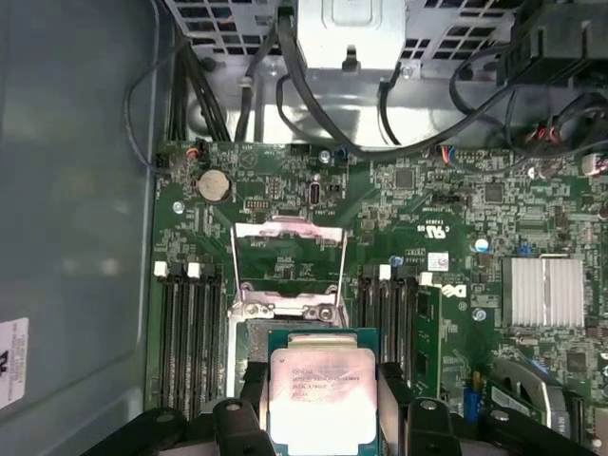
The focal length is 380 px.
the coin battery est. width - 0.021 metres.
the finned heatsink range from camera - 0.225 metres.
